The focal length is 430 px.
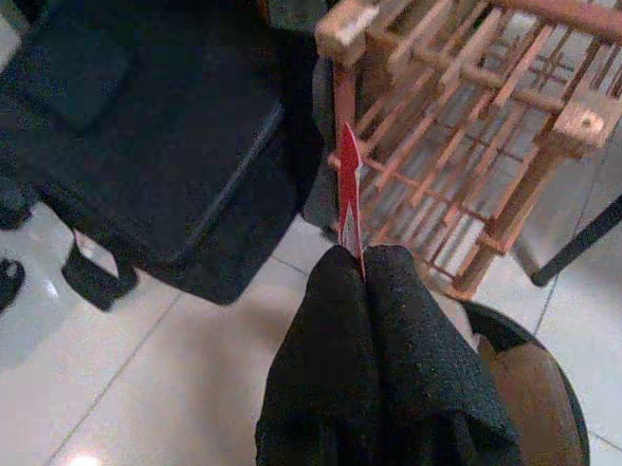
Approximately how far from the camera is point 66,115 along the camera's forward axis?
61.9cm

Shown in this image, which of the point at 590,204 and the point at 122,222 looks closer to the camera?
the point at 122,222

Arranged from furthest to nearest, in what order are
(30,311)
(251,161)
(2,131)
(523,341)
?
1. (30,311)
2. (2,131)
3. (251,161)
4. (523,341)

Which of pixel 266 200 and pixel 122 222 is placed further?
pixel 266 200

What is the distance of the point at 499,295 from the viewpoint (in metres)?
0.70

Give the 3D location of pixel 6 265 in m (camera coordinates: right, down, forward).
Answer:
(-0.542, 0.059, 0.778)

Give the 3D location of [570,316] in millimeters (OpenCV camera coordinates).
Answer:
(418, 135, 675)

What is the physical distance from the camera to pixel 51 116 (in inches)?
24.56

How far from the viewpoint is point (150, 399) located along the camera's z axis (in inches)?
26.69

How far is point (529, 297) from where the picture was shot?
0.69 m

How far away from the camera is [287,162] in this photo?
2.088ft

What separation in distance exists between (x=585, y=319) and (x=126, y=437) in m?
0.74

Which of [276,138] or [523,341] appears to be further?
[276,138]

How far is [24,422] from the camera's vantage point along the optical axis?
0.68 meters

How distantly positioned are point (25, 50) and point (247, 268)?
467 millimetres

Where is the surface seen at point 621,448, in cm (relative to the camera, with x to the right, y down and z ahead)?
(43.9, 30.5, 59.1)

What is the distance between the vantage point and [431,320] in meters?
0.07

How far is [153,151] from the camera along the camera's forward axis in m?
0.57

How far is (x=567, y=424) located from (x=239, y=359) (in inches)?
18.39

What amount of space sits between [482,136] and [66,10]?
2.317 feet

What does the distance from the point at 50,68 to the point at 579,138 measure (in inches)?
27.12

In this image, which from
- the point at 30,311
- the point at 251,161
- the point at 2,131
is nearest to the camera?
the point at 251,161

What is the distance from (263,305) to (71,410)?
338mm
